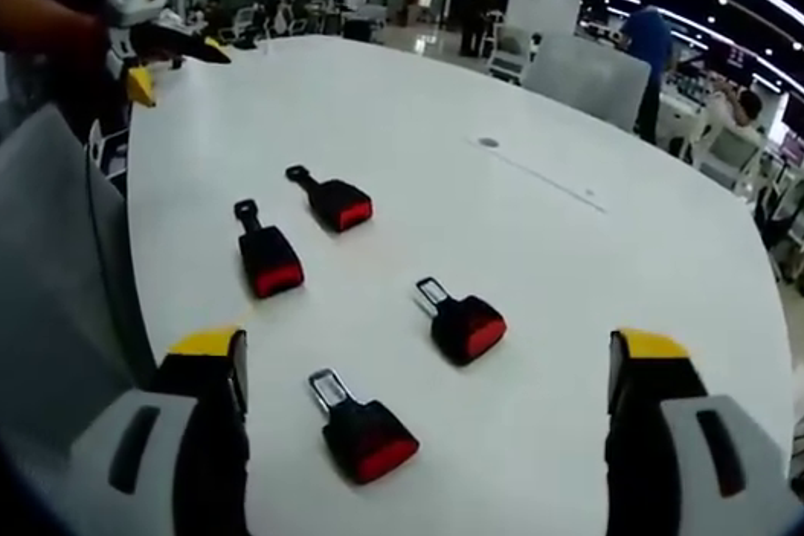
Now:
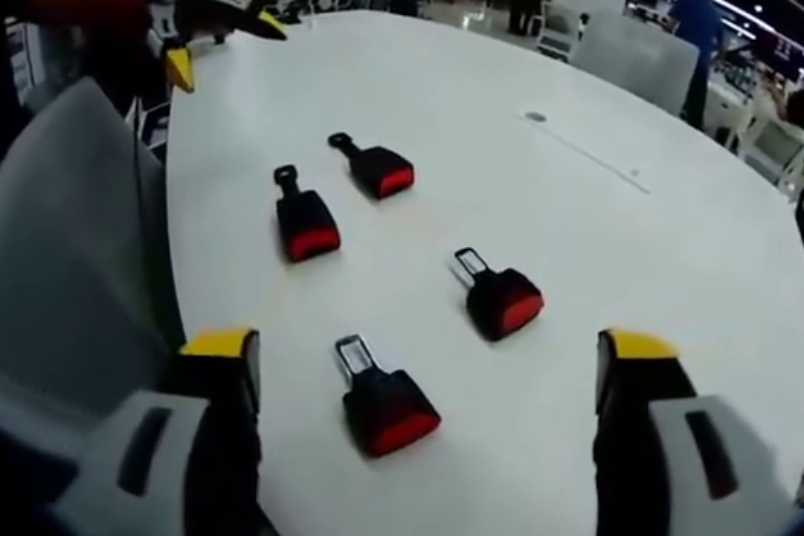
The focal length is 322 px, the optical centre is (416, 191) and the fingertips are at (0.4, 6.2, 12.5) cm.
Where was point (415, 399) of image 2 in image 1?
[392, 427]
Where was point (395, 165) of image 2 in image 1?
[354, 198]
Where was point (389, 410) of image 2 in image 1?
[367, 439]
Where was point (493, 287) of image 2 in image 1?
[456, 315]
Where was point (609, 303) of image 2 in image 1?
[573, 319]
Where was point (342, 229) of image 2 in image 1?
[305, 265]
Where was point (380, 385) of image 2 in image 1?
[357, 416]
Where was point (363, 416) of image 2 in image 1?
[344, 446]
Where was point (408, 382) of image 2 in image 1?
[383, 411]
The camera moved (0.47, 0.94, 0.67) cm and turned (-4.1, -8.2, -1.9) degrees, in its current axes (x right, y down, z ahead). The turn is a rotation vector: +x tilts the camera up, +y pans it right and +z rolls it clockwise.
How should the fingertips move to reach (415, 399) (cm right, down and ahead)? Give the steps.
Same point in image 1: (392, 427)
Lens distortion: too large to triangulate
Estimated depth ≈ 16.7 cm
Right of the camera ≈ 0.0 cm
Down from the camera ≈ 12.7 cm
From the fingertips = (right, down, depth) − fingertips = (0.0, 12.7, 16.7) − (0.4, 6.2, 12.5) = (-0.4, 6.5, 4.2) cm
Between the fingers? no
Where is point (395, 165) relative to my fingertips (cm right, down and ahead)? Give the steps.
Same point in image 1: (354, 198)
Lens distortion: small
Corrected for the turn = (354, 198) rotated by (4.1, 8.2, 1.9) degrees = (401, 174)
Shift in y = 174 − 165 = 9 px, too small to triangulate
Estimated depth ≈ 35.0 cm
Right of the camera = (x − centre x) × depth ÷ focal length = (395 − 416) × 35.0 ÷ 322 = -2.3 cm
Down from the camera = (y − centre y) × depth ÷ focal length = (165 − 191) × 35.0 ÷ 322 = -2.8 cm
From the fingertips = (right, down, depth) − fingertips = (-2.3, -2.8, 35.0) − (0.4, 6.2, 12.5) = (-2.7, -9.0, 22.5) cm
Between the fingers? no
